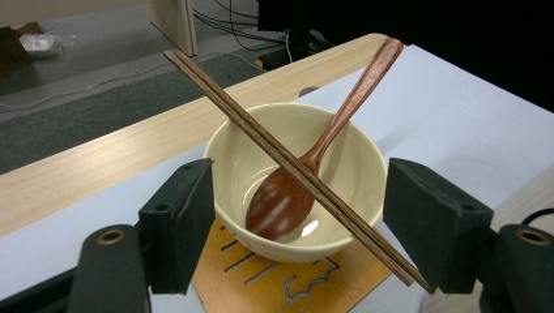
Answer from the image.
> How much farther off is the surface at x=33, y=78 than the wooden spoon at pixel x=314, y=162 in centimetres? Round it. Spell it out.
One hundred seventeen centimetres.
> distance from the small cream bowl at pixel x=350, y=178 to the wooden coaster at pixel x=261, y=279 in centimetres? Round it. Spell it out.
Ten centimetres.
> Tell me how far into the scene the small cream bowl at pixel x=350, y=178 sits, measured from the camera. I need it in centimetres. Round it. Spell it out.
Twenty-two centimetres.
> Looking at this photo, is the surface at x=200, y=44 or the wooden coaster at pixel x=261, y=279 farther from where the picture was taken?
The surface at x=200, y=44.
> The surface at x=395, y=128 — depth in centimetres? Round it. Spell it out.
Thirty-two centimetres.
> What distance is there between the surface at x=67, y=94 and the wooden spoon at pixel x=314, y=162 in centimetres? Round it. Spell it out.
One hundred fifty-three centimetres.
